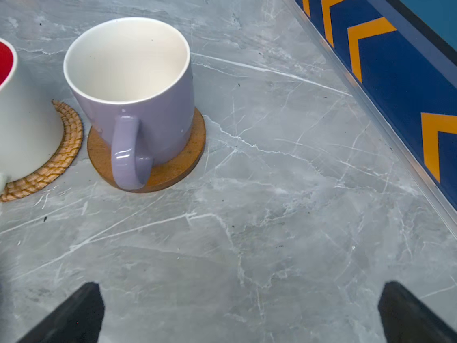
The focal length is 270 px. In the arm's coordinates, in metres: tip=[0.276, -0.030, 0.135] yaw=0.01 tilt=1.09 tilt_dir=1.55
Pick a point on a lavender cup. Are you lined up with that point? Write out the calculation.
Lavender cup: pixel (128, 73)
Going straight down, the gripper lands at: (230, 323)
Gap right in the picture ~ -0.097 m
Gap up in the picture ~ 0.174 m
Picture right, in the arm's axes = (cos(yaw), sin(yaw)) = (cos(0.01), sin(0.01)) = (1.000, 0.010)
Picture up, in the arm's axes = (-sin(yaw), cos(yaw)) = (-0.010, 1.000)
Move = gap right * picture right + gap up * picture up = -0.097 * (1.000, 0.010) + 0.174 * (-0.010, 1.000) = (-0.099, 0.173) m
Target = tip + move = (0.276, -0.030) + (-0.099, 0.173) = (0.177, 0.143) m
Length of the move = sqrt((-0.099)**2 + 0.173**2) = 0.199 m
Lined up (within 0.02 m)? 0.199 >= 0.02, so no
